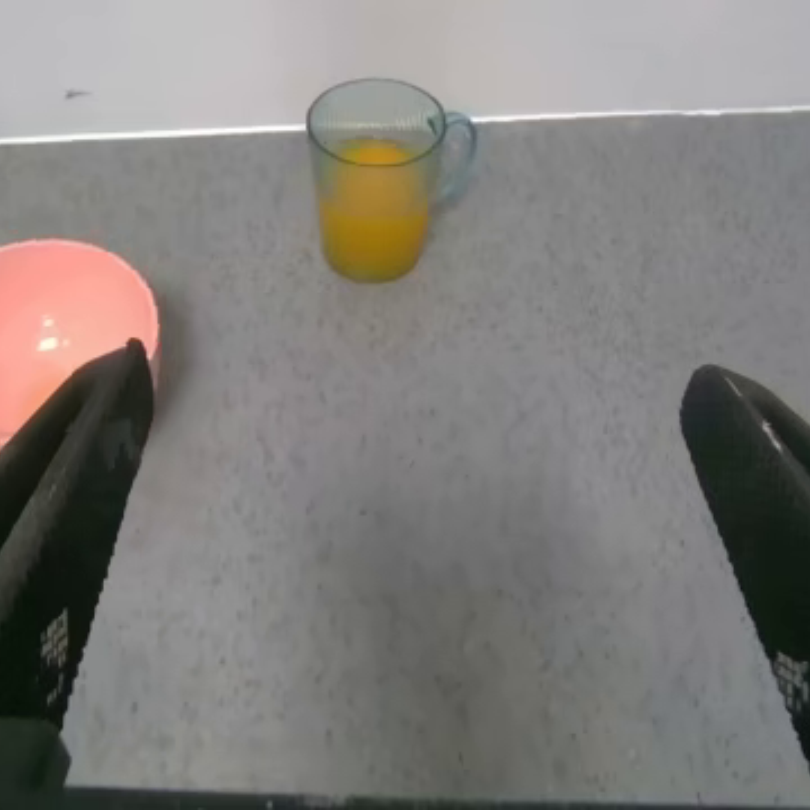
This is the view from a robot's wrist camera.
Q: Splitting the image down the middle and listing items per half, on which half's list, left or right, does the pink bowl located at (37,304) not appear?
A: Right
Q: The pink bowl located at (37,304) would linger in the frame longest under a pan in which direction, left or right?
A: Left
